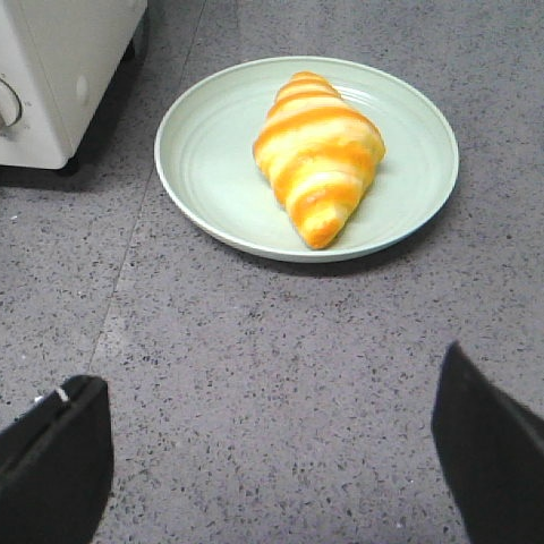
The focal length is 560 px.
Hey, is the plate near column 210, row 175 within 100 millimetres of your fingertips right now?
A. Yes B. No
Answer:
B. No
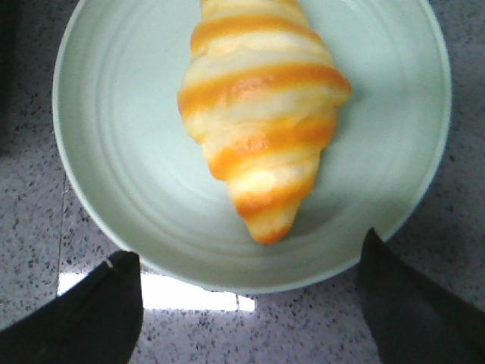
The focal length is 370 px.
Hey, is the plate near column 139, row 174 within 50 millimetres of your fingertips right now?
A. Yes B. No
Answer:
B. No
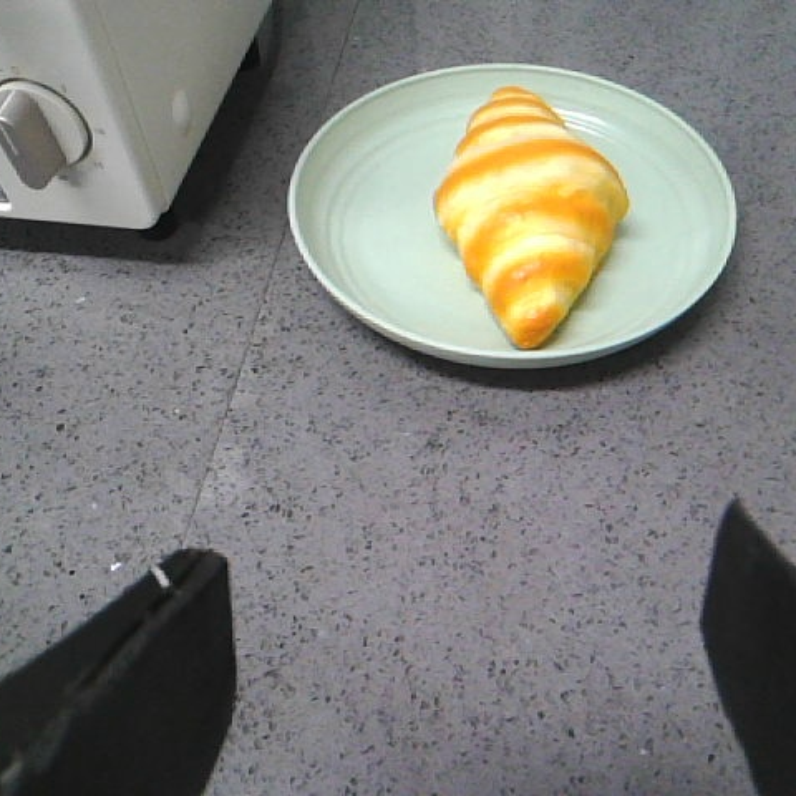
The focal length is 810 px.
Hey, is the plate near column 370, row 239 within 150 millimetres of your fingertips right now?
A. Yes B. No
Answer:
B. No
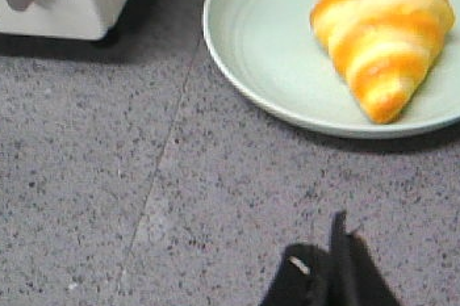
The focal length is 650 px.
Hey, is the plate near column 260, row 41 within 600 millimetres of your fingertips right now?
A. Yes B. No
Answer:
A. Yes
